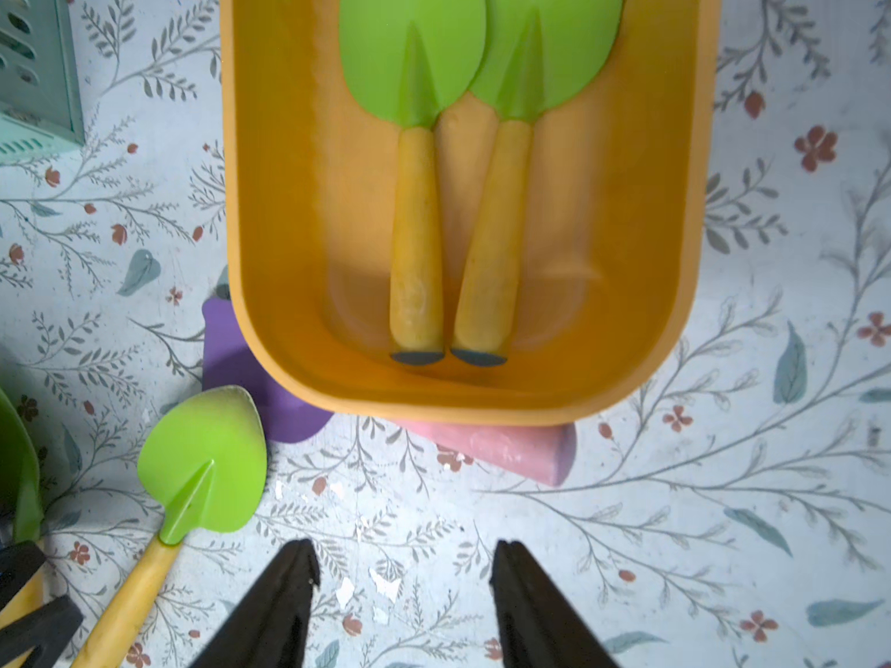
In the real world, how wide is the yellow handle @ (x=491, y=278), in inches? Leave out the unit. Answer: 0.8
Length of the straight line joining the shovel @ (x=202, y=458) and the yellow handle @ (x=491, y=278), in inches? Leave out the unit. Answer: 7.5
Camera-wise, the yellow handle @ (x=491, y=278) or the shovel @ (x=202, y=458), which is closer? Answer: yellow handle
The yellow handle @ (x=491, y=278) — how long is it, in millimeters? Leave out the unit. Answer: 103
